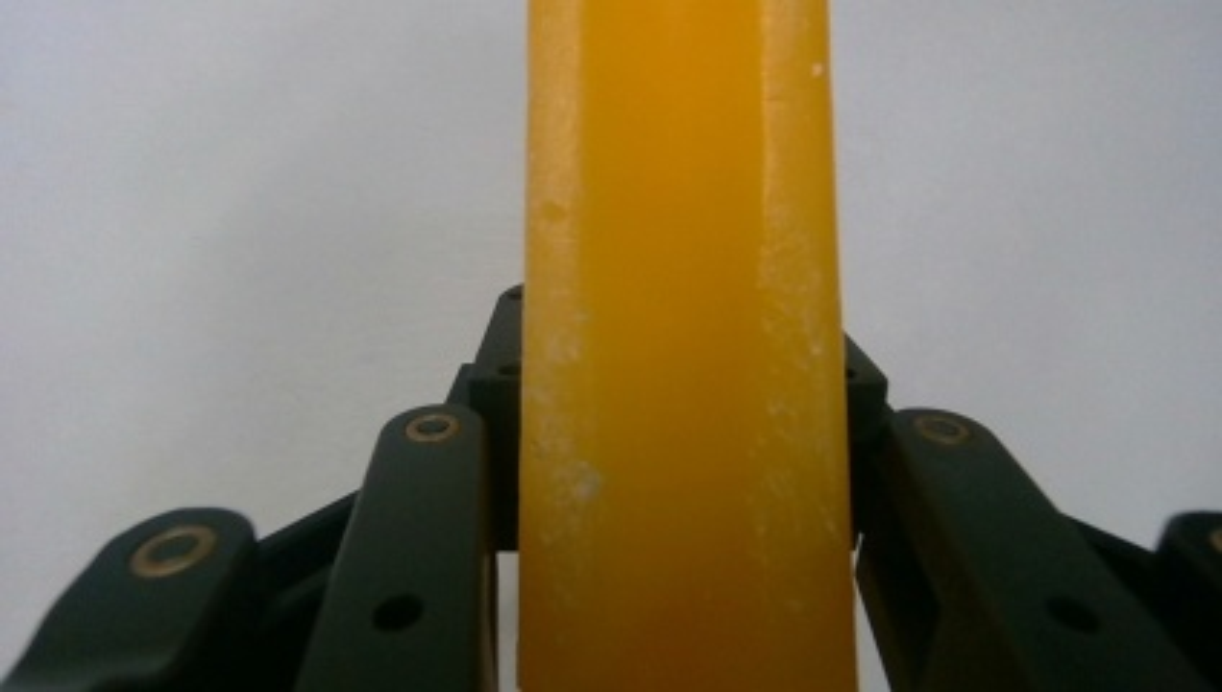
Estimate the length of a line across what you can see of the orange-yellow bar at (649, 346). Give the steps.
Actual size ≈ 3.7 cm
Opposite edges: (525, 346), (840, 346)
Size in pixels = 840 − 525 = 315 px
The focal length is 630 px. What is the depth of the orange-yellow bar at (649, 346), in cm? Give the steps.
Distance = focal length × actual size / size in pixels = 630 × 3.7 / 315 = 7.4 cm
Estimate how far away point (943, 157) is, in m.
0.185
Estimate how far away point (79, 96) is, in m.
0.167
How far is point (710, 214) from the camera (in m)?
0.074
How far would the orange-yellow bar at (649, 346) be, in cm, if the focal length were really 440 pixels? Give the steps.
Distance = focal length × actual size / size in pixels = 440 × 3.7 / 315 = 5.2 cm
